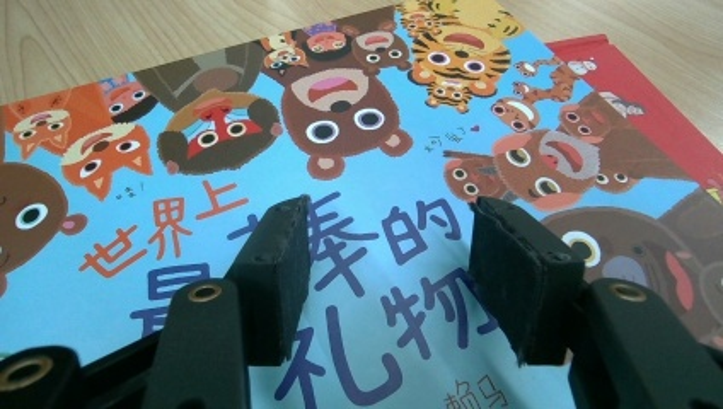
(1) depth from camera for the spot at x=374, y=69
Solution: 0.155 m
(2) The spot at x=345, y=208 vs the spot at x=647, y=299: is the first one nearer the camera? (Y/N)
Solution: N
(3) Which sits further from the lens, the spot at x=239, y=263 or the spot at x=594, y=46?
Solution: the spot at x=594, y=46
